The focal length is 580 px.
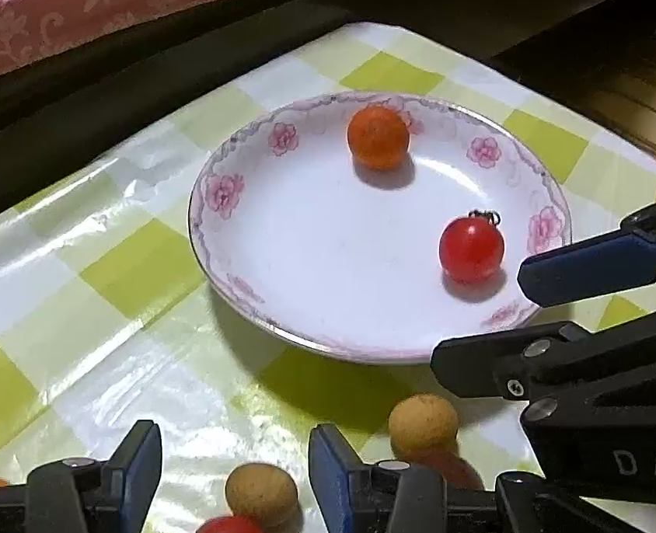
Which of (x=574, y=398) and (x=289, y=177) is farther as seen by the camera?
(x=289, y=177)

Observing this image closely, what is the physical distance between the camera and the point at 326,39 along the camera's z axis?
1.428 feet

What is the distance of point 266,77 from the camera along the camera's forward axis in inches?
15.61

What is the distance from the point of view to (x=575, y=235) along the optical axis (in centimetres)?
30.9

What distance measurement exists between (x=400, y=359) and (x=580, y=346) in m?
0.106

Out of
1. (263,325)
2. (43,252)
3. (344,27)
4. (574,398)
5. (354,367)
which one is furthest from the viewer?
(344,27)

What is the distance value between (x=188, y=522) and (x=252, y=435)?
0.046m

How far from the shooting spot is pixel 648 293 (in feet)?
0.920

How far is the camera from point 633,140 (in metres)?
0.849

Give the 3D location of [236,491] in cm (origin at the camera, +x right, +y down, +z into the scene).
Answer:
(-3.1, 8.0, 19.4)

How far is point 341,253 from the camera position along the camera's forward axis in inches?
11.48

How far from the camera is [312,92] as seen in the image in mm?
391

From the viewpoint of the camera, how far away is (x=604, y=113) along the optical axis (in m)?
0.896

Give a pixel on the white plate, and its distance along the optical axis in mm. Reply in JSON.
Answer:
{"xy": [308, 297], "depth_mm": 272}

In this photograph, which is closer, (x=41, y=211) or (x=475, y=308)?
(x=475, y=308)

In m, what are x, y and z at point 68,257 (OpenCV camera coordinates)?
(-0.141, -0.006, 0.294)

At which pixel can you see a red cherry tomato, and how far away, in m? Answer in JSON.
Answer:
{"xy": [472, 248], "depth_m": 0.262}

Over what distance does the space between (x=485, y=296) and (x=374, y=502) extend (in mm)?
180

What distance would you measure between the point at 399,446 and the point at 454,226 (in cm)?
10.5
